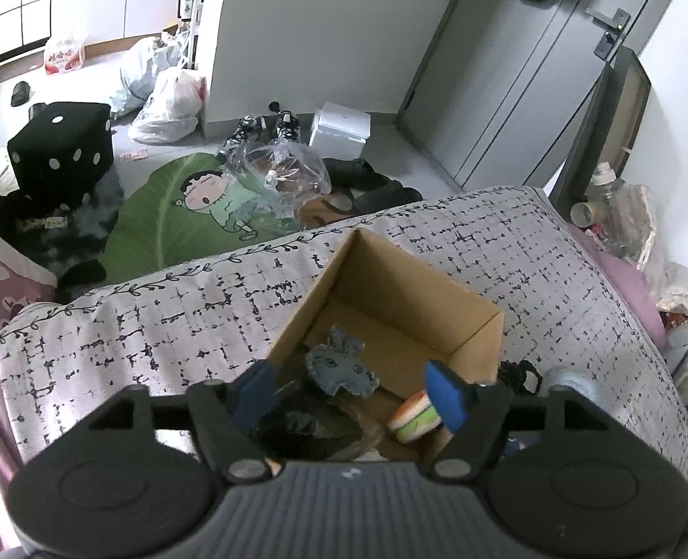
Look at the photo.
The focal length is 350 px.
[request] What's the distance from my viewpoint to pixel (x=151, y=55)? Tell me briefly.
[reply] Roughly 88.9 cm from the viewpoint.
[request] How far away does pixel (x=109, y=266) sit from the point where this was shot? Tell me briefly.
[reply] 70.9 cm from the camera.
[request] Which is the more distant of pixel (x=431, y=182) and pixel (x=444, y=261)? Answer in a sentence.
[reply] That's pixel (x=431, y=182).
[request] I want to know how far pixel (x=109, y=266) is from pixel (x=389, y=412). Tell me briefly.
[reply] Just about 75.5 cm.
